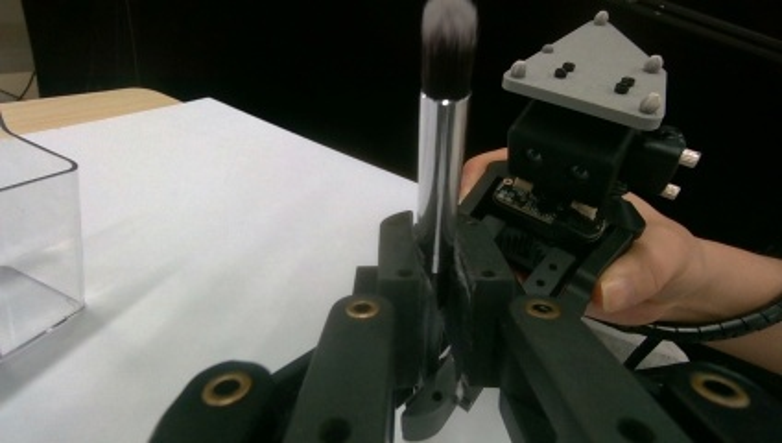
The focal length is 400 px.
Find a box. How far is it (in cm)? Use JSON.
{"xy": [41, 272], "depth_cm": 17.8}
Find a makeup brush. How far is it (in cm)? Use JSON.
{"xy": [449, 23], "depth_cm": 6.9}
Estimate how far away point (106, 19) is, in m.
1.129
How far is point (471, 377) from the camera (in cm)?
8.1
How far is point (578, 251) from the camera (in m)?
0.160
